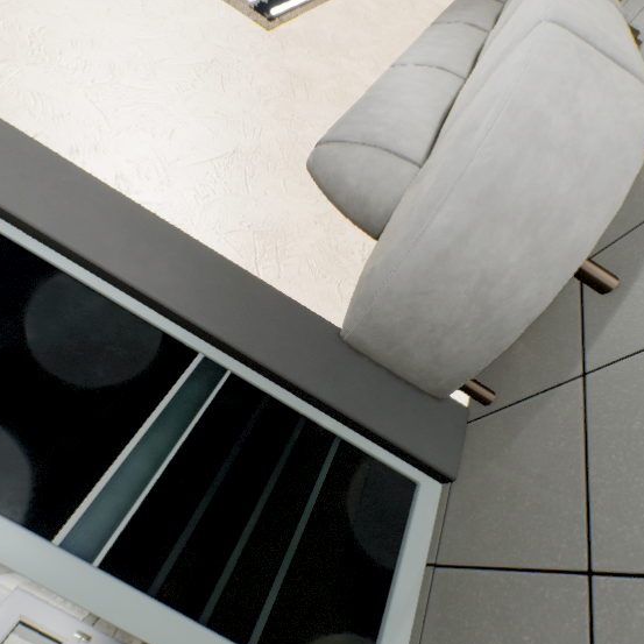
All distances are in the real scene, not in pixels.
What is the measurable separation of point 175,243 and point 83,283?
0.32 meters

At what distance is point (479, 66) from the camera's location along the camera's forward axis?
1709 mm

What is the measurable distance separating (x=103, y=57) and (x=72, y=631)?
21.0ft

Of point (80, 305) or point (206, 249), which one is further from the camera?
point (206, 249)

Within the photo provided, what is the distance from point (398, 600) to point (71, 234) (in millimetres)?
1512

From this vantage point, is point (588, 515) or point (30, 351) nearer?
point (588, 515)

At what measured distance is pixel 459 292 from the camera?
1.09m

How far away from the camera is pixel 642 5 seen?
7.43 feet

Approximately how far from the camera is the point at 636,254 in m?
1.11

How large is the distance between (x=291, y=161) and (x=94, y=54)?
39.1 inches

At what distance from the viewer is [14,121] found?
1.37 metres

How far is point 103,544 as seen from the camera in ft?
2.97

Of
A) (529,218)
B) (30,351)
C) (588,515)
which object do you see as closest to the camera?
(588,515)

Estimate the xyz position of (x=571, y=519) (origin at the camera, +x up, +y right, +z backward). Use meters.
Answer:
(-0.44, 0.55, -0.81)

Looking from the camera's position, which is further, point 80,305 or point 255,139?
point 255,139

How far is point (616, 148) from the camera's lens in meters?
1.04

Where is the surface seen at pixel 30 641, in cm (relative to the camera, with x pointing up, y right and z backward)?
(-416, -380, -466)

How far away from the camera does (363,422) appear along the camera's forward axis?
1.24 meters

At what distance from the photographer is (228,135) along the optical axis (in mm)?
1778

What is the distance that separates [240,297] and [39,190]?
742 millimetres

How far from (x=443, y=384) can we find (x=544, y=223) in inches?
22.8

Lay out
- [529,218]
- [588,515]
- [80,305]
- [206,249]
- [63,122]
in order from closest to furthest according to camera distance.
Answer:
[588,515]
[529,218]
[80,305]
[206,249]
[63,122]

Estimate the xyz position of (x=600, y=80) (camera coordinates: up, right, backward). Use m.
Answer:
(0.68, 0.79, -1.09)
